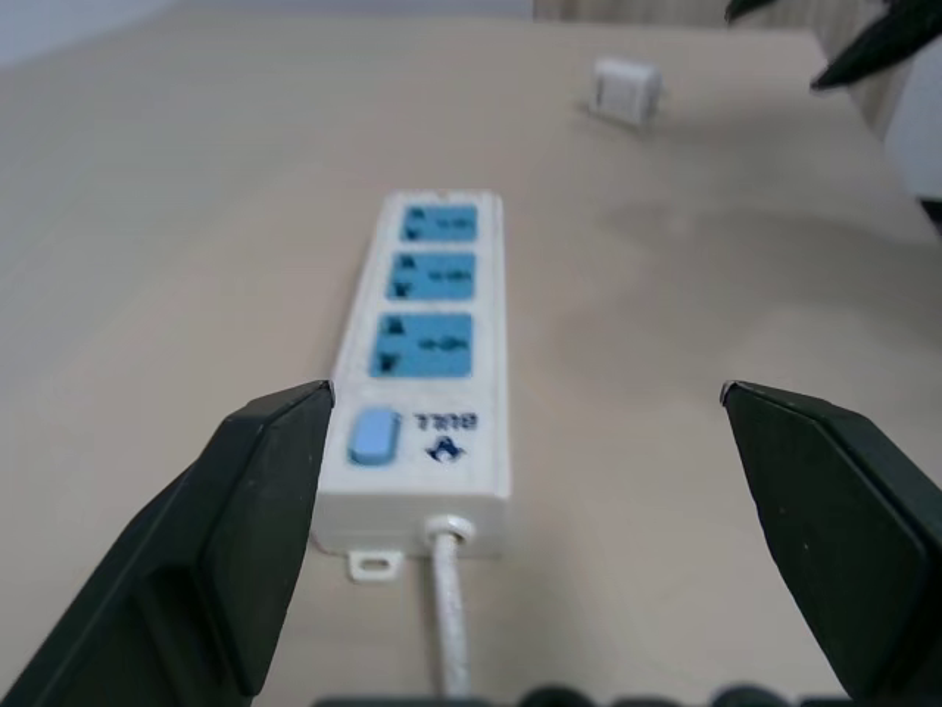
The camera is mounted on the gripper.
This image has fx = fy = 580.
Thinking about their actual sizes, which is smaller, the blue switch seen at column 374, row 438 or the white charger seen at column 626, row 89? The blue switch.
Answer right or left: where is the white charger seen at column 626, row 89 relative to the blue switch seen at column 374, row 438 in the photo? Right.
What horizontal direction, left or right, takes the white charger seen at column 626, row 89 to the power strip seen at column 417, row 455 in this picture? Left.
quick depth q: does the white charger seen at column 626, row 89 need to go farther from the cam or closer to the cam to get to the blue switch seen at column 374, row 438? Closer.
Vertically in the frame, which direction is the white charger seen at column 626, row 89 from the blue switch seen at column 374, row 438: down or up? Up.
